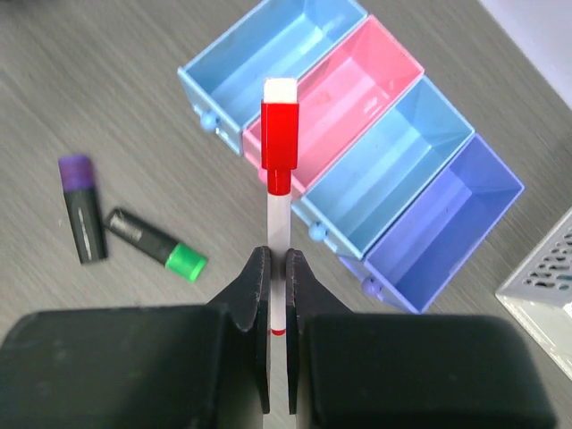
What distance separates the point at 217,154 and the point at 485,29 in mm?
356

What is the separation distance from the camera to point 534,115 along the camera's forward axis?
16.54 inches

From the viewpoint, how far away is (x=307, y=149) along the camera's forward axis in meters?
0.376

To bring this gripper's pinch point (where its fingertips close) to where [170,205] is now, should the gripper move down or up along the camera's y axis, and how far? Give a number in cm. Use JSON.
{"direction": "up", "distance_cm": 2.7}

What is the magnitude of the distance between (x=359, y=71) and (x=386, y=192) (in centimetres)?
13.9

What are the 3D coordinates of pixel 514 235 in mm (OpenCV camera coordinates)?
(266, 25, 406)

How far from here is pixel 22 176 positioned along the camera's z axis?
34.0cm

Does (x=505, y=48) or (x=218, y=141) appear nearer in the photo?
(x=218, y=141)

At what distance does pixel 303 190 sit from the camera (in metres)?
0.299

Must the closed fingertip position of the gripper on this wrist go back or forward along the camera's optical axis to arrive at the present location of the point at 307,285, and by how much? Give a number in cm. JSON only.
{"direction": "back", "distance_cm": 4.8}

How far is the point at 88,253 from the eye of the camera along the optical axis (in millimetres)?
332

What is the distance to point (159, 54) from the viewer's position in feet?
1.200

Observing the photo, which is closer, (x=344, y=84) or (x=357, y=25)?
(x=357, y=25)

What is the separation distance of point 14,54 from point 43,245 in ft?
0.632

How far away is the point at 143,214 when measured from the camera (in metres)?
0.353

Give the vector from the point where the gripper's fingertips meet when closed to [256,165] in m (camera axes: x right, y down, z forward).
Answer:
(-0.029, -0.069, 0.220)

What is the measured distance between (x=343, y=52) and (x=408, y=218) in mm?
187

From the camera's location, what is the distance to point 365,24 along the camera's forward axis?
32.9 centimetres

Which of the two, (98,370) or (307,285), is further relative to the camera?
(307,285)

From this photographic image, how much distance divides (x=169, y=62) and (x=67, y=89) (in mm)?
105

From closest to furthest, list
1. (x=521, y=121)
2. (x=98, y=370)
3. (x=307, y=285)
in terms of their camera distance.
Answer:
(x=98, y=370) < (x=307, y=285) < (x=521, y=121)

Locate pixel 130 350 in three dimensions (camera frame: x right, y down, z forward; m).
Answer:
(-0.014, 0.012, 0.031)

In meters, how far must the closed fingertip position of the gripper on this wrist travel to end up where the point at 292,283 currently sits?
0.049

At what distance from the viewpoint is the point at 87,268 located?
342mm

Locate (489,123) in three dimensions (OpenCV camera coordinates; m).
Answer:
(0.240, -0.107, 0.411)

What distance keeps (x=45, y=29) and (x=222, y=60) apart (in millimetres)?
189

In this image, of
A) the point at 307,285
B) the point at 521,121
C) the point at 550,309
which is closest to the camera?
the point at 307,285
